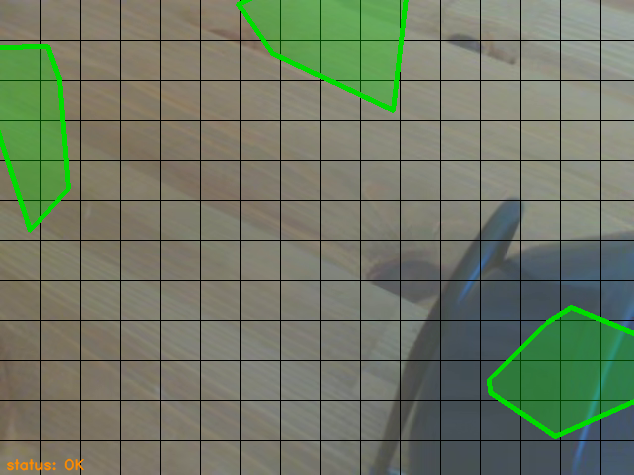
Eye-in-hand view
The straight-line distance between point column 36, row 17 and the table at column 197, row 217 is 16.9 cm.
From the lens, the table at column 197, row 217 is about 28.5 cm away.
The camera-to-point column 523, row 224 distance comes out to 26.6 cm.
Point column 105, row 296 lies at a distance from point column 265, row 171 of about 9.3 cm.
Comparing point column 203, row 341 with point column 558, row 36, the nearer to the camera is point column 203, row 341.
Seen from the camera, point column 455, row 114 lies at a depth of 29.5 cm.
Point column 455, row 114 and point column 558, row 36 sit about 7.0 cm from each other.
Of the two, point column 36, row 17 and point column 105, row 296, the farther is point column 36, row 17.
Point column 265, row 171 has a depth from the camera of 29.3 cm.
